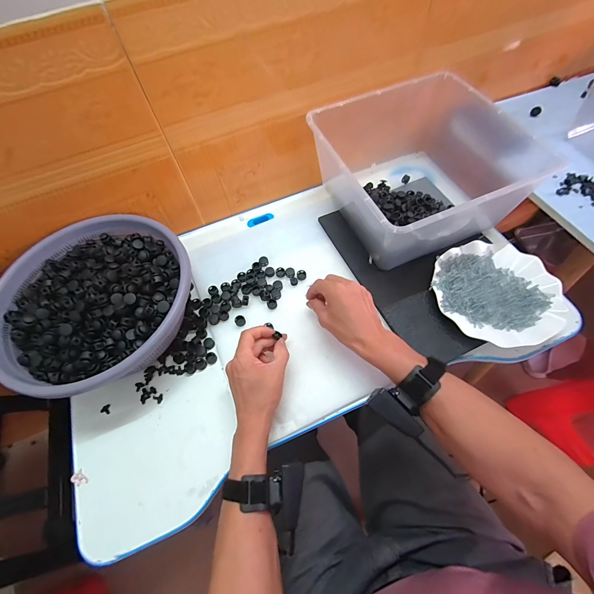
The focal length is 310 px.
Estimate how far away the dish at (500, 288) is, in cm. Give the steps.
Edge pixels: (431, 289), (562, 289)
Real span ≈ 20.6 cm
Apparent span = 562 - 431 = 131 px
Depth = focal length × real span / apparent span = 310 × 20.6 / 131 = 48.7 cm
